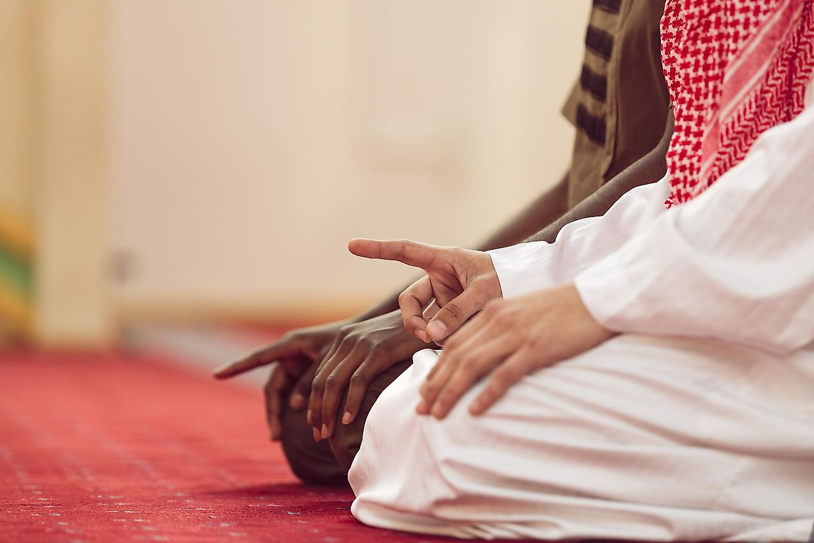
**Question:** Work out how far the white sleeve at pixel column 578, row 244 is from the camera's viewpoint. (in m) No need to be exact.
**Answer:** ~1.4 meters

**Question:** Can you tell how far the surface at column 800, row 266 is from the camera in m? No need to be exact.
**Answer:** ~1.2 meters

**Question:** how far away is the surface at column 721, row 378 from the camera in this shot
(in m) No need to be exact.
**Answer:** ~1.2 meters

